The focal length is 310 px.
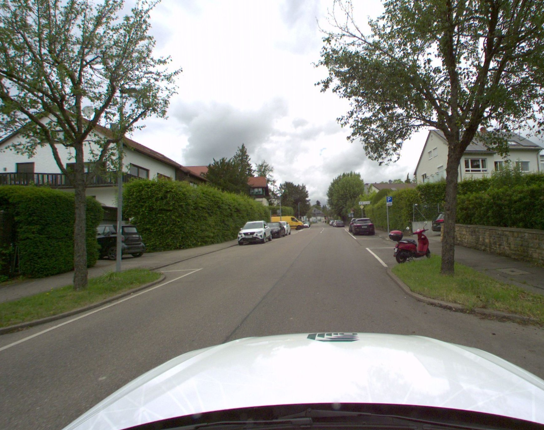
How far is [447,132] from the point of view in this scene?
680cm

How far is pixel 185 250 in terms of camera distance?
1825 centimetres

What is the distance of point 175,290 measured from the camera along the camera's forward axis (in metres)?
7.67

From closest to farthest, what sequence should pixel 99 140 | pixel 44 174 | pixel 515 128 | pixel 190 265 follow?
pixel 515 128, pixel 99 140, pixel 190 265, pixel 44 174

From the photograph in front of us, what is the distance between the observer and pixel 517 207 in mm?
8274

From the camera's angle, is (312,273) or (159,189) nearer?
(312,273)

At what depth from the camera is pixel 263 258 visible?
12.2 m

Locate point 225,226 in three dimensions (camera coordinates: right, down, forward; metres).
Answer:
(-3.29, 0.84, 24.63)

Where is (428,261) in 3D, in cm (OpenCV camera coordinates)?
(468, 138, 844)

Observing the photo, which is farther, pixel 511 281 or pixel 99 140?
pixel 99 140

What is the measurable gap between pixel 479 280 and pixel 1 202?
43.6 ft

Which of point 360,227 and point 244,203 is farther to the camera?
point 244,203

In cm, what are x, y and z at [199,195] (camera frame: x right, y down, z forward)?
(-456, -132, 2184)

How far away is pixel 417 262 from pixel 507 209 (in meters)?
3.68

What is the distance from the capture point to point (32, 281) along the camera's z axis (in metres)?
10.3

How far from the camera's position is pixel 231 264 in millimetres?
11239

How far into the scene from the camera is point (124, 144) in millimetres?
9901

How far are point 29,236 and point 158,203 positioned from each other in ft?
29.7

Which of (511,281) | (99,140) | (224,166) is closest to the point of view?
(511,281)

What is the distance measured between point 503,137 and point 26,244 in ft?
45.0

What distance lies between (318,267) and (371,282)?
2721mm

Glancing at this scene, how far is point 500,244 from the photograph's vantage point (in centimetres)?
892

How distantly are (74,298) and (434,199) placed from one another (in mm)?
20878
